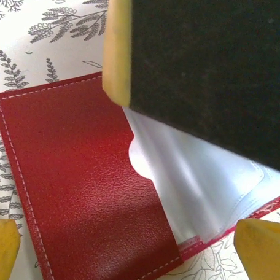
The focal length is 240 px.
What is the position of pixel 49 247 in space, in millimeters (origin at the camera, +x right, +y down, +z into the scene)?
(-38, 45, 99)

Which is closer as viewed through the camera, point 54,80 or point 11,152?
point 11,152

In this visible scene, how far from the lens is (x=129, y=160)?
11.7 centimetres

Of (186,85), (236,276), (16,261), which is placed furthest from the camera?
(236,276)

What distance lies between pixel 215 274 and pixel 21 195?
100 mm

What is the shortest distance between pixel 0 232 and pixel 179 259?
79mm

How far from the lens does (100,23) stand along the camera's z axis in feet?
0.466

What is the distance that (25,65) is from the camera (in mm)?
123

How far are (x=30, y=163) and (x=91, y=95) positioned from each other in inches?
1.74

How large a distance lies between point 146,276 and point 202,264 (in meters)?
0.030

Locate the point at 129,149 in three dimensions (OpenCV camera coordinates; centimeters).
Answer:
(-0.5, 0.5, 11.9)

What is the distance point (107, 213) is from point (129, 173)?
21 millimetres

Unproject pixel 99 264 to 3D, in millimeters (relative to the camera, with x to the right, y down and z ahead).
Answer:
(-17, 54, 102)

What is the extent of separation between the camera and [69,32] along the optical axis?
0.135 m

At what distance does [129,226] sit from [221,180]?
4.8 cm

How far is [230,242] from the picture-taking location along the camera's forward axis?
0.412 ft

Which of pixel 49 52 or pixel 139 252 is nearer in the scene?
pixel 139 252

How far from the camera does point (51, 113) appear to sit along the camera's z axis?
0.374ft

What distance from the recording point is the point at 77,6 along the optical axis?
0.464 feet

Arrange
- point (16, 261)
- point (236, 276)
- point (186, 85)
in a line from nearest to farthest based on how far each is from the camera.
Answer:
point (186, 85) → point (16, 261) → point (236, 276)

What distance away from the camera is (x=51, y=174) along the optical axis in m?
0.107

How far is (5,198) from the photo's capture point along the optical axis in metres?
0.105
